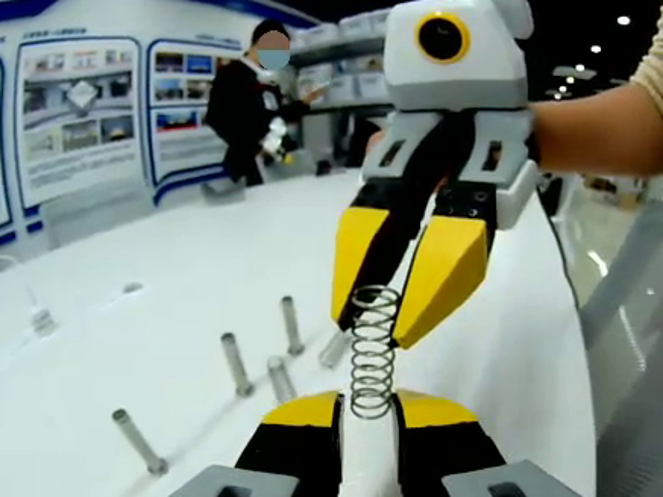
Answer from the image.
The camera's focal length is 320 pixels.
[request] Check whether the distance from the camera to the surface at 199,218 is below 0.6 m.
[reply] nope
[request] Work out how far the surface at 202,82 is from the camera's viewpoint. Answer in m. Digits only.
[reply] 2.21
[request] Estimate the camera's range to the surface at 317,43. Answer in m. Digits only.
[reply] 2.44
